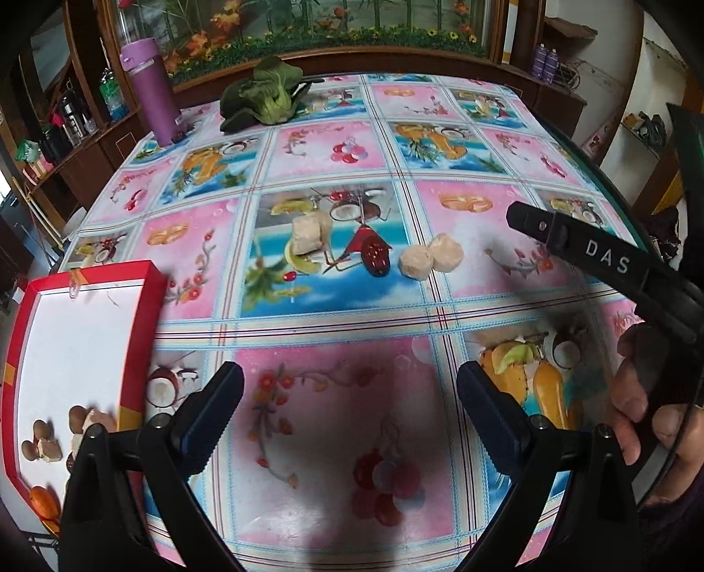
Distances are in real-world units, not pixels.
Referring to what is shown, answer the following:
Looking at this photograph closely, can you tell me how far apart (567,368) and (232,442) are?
8.77 inches

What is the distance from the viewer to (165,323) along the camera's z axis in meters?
0.169

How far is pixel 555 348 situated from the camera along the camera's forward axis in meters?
0.147

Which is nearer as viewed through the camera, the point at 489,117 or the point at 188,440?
the point at 188,440

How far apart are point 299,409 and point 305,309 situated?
63mm

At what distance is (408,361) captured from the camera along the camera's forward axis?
0.151m

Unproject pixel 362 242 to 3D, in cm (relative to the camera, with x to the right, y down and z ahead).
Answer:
(0.9, -3.3, 18.5)

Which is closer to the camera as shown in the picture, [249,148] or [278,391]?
[278,391]

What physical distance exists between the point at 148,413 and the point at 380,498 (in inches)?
6.20

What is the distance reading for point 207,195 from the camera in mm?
242

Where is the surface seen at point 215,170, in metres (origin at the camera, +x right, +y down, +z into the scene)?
(-0.157, -0.140, 0.268)

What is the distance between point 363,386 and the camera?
0.145 m

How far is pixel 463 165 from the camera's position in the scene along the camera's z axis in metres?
0.253

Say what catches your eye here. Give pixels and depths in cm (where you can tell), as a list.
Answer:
- leafy green vegetable (263, 99): 27.7 cm
- purple flask (152, 89)
- table (343, 440): 12.9 cm

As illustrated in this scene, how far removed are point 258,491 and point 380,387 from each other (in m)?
0.094

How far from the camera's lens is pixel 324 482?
0.117 meters

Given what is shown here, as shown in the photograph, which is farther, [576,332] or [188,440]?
[576,332]

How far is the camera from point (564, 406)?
4.90 inches
